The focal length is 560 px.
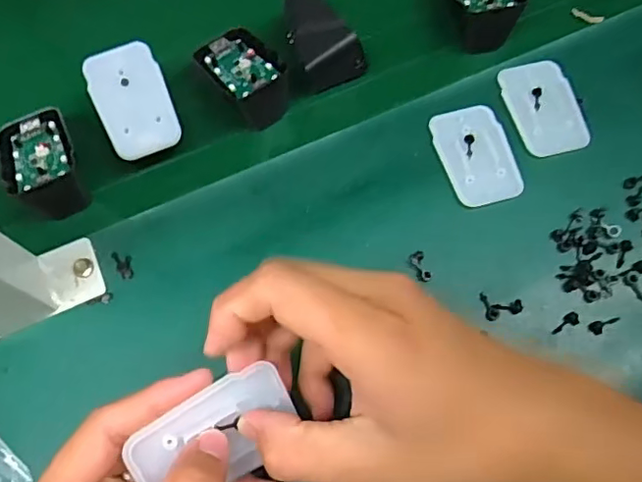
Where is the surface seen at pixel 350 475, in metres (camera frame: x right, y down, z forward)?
(0.011, 0.086, 0.202)

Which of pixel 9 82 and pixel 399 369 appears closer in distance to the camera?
pixel 399 369

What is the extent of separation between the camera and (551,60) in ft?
1.285

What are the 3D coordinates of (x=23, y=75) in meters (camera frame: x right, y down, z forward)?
(-0.214, -0.119, 0.410)

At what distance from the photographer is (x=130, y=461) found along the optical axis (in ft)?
0.713

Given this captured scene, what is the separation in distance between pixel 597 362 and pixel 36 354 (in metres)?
0.325

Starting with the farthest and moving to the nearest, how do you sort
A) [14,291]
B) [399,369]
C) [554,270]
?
[554,270] → [14,291] → [399,369]

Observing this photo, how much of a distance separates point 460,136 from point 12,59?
0.320m

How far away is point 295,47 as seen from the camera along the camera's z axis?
15.01 inches

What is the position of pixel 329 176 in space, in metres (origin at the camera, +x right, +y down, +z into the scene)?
(0.005, -0.041, 0.358)

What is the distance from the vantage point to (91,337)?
332mm

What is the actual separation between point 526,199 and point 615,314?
0.086 m

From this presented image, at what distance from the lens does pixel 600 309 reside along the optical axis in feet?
1.082

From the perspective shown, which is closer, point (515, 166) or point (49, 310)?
point (49, 310)

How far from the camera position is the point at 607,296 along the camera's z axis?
1.090 ft

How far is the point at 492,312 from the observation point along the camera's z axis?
329mm

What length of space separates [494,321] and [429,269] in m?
0.048

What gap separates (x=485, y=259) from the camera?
0.341 m

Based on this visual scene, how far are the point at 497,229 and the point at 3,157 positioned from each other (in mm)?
309

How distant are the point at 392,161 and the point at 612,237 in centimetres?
14.4

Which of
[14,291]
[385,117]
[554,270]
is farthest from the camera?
[385,117]

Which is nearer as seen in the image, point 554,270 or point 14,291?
point 14,291

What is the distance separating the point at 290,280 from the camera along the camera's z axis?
19.8 cm
